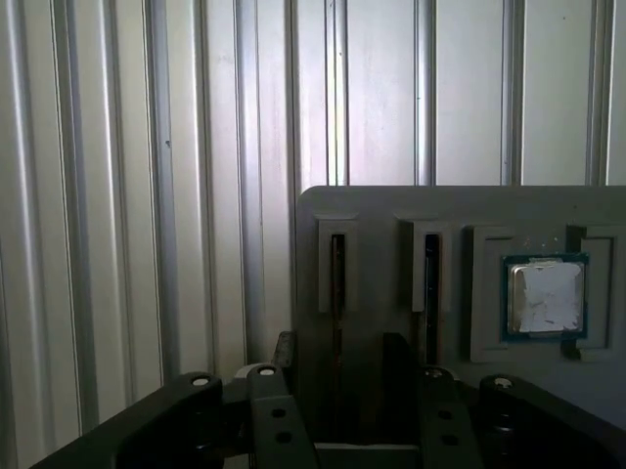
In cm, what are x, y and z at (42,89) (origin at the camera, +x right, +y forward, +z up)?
(-12.1, 17.0, 6.7)

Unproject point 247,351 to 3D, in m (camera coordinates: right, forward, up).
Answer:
(-0.031, 0.180, -0.052)

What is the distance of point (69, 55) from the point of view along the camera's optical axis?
0.557 feet

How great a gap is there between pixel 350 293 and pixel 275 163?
0.220ft

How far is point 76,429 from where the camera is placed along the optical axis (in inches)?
7.18

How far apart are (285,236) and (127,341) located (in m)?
0.089

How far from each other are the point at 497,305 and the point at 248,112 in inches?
5.33

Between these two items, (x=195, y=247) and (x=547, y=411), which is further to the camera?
(x=195, y=247)

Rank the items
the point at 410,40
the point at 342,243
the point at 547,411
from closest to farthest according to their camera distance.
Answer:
the point at 547,411
the point at 342,243
the point at 410,40

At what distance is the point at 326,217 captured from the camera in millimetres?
164

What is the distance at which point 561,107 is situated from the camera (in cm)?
17.2

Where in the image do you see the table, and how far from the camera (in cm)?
(147, 195), 17.4 cm

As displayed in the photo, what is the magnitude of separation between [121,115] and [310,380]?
0.145 metres

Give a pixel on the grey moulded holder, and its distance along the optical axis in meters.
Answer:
(392, 210), 0.165 meters

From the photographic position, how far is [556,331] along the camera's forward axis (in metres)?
0.161

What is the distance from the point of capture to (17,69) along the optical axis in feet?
0.556

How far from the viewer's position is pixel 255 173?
17.3 cm

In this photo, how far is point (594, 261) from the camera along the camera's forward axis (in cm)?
16.0
